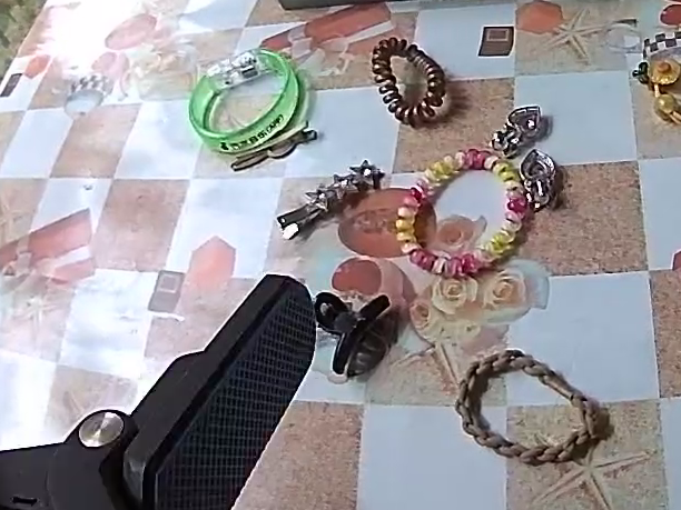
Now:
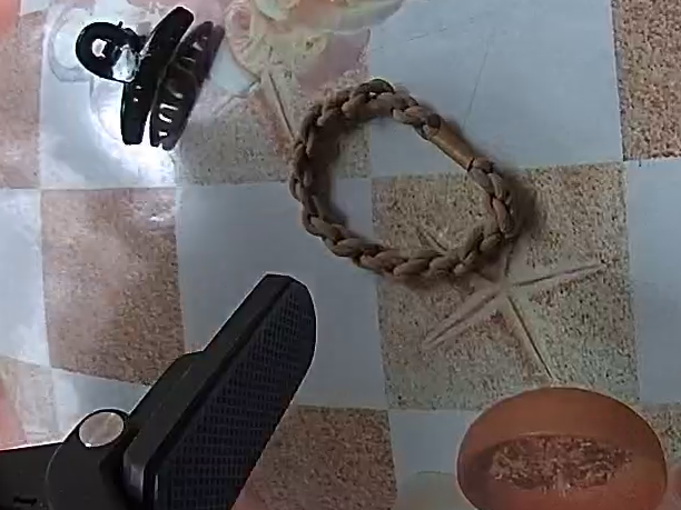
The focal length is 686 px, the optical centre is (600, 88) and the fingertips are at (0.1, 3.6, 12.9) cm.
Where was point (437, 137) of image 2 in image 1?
[551, 382]
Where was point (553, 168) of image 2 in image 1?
[619, 402]
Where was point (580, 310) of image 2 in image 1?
[634, 481]
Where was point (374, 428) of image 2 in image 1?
out of view
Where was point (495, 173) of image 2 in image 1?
[587, 402]
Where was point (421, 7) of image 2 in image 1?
[540, 313]
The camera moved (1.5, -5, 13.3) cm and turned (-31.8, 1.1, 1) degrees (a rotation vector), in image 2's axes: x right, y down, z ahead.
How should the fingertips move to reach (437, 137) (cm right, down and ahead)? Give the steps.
Same point in image 1: (551, 382)
Lens distortion: too large to triangulate
Depth: about 16.8 cm
Right of the camera = (x - centre x) * depth / focal length = (437 - 600) * 16.8 / 686 = -4.0 cm
Down from the camera = (y - centre y) * depth / focal length = (137 - 88) * 16.8 / 686 = 1.2 cm
Offset = (right, down, depth) - fingertips = (-4.0, 1.2, 16.8) - (0.1, 3.6, 12.9) = (-4.1, -2.4, 3.9) cm
Is that point where the fingertips would close? no
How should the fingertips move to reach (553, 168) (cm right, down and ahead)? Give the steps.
Same point in image 1: (619, 402)
Lens distortion: too large to triangulate
Depth: about 17.2 cm
Right of the camera = (x - centre x) * depth / focal length = (553 - 600) * 17.2 / 686 = -1.2 cm
Down from the camera = (y - centre y) * depth / focal length = (168 - 88) * 17.2 / 686 = 2.0 cm
Offset = (right, down, depth) - fingertips = (-1.2, 2.0, 17.2) - (0.1, 3.6, 12.9) = (-1.3, -1.6, 4.3) cm
Is that point where the fingertips would close? no
